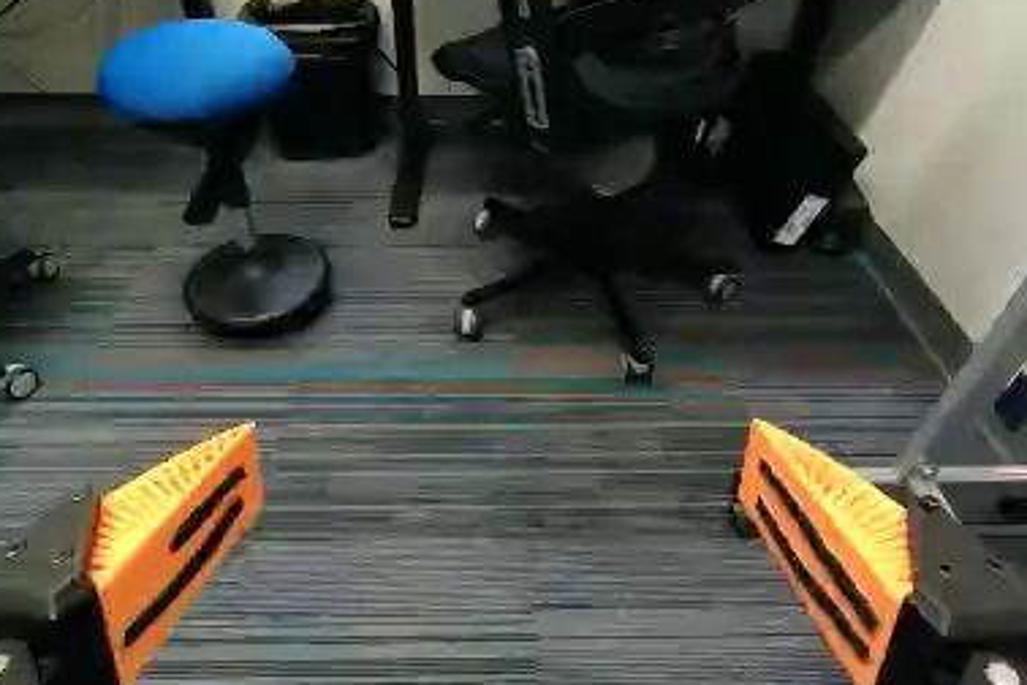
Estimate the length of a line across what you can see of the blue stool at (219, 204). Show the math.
Actual span: about 60.6 cm
Opposite edges: (185, 19), (243, 335)
Span in the image = sqrt((243 - 185)^2 + (335 - 19)^2) = 321 px
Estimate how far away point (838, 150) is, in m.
1.543
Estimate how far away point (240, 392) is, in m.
1.296
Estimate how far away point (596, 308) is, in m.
1.499
